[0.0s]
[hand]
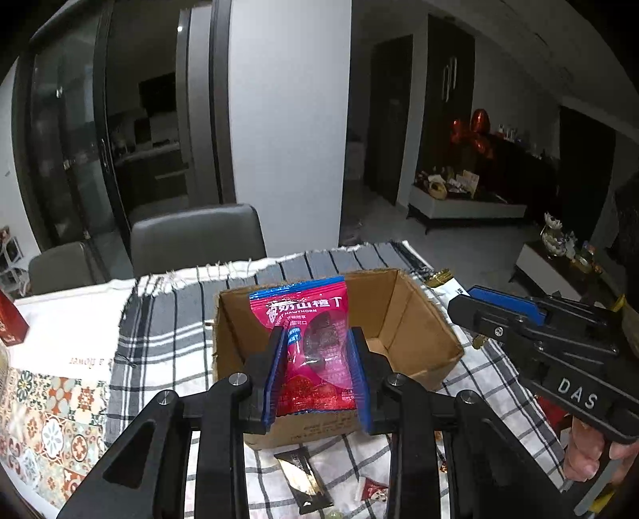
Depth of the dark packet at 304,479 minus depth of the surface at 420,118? About -170.2 cm.
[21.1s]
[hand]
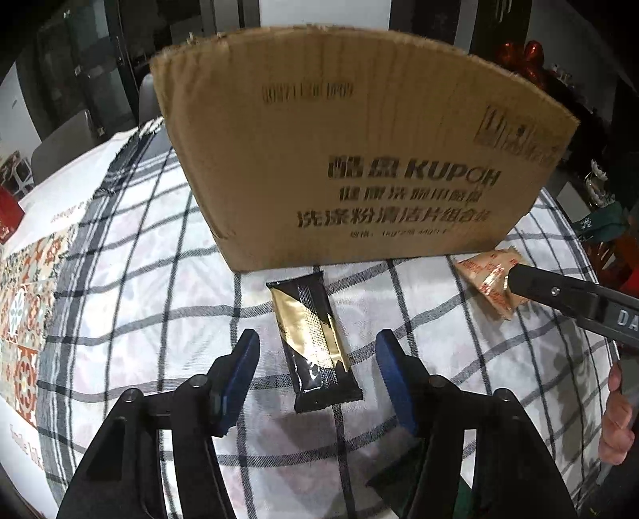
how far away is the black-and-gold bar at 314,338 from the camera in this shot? Its depth is about 14.6 cm.
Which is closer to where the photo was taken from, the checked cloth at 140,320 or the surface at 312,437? It's the surface at 312,437.
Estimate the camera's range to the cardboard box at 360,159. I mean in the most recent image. I'd say 10.0 cm.
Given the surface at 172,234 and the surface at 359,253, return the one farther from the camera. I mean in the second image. The surface at 172,234 sits farther back.
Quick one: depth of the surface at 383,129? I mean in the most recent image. Somewhere near 8.6 cm.
